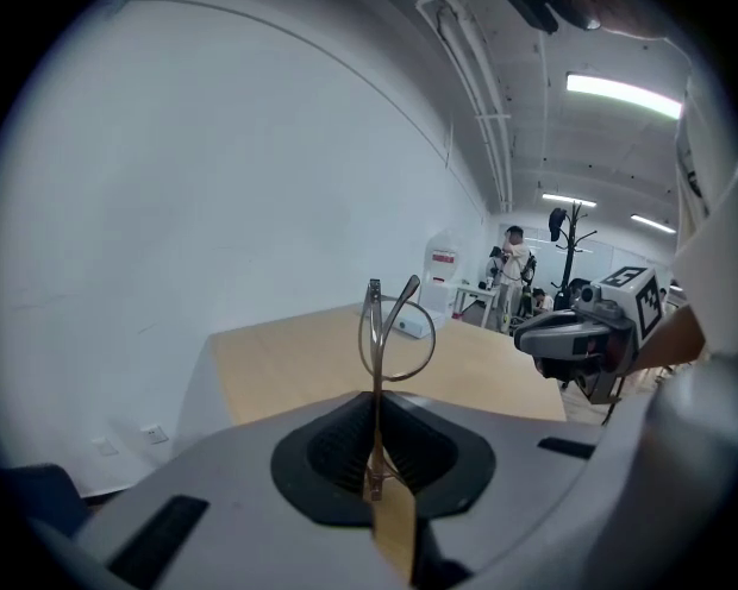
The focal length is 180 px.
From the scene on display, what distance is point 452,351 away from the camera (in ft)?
1.937

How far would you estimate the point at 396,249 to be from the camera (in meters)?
1.258

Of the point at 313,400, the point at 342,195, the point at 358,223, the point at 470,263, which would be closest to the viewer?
the point at 313,400

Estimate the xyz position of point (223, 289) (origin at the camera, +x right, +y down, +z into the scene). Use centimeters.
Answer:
(-51.3, -2.1, 53.2)

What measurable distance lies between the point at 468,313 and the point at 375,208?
3264mm

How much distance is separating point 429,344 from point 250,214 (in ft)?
2.655

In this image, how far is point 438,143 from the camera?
1.408 meters

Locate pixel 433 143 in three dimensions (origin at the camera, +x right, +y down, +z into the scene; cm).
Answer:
(60.4, -143.9, 134.1)

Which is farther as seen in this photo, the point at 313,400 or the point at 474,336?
the point at 474,336

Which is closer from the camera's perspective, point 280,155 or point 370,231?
point 280,155

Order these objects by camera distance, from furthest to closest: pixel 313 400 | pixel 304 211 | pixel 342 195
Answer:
1. pixel 342 195
2. pixel 304 211
3. pixel 313 400

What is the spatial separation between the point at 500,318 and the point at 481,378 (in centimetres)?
242.4

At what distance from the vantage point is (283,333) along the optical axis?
1.989 feet

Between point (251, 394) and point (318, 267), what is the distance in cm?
60.9

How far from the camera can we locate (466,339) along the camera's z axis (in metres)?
0.688

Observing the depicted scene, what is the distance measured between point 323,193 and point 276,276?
42.8cm

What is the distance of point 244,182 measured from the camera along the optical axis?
0.499 meters

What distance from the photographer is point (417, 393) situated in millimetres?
386

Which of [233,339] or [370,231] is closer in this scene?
[233,339]

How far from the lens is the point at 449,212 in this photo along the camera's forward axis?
73.48 inches

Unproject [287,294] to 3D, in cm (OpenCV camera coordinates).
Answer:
(-34.9, -0.3, 73.0)

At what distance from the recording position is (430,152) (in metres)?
1.332

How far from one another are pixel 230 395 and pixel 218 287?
0.395 m
